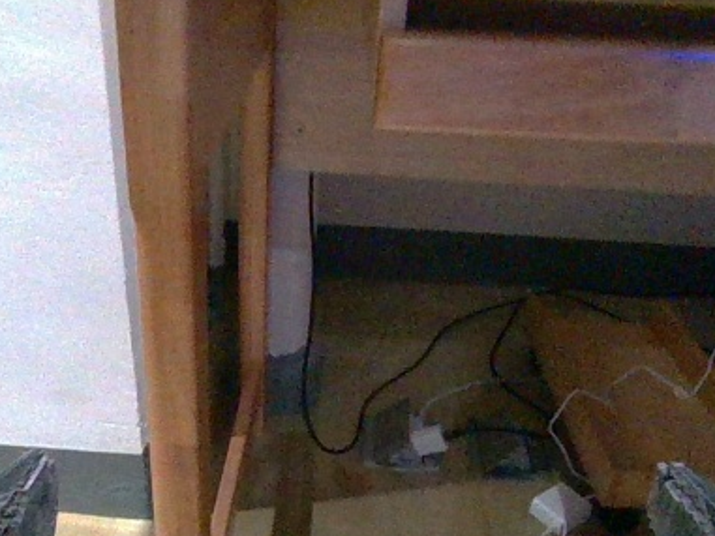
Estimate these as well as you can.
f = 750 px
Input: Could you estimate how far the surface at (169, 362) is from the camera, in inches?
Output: 19.2in from the camera.
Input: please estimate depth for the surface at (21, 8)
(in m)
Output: It's about 0.640m away.
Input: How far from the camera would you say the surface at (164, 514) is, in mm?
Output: That's 556mm.
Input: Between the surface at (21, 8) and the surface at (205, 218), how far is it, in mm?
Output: Roughly 315mm in a straight line.
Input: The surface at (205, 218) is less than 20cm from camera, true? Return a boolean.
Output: false
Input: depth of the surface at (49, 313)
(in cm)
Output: I'd estimate 78.6cm.
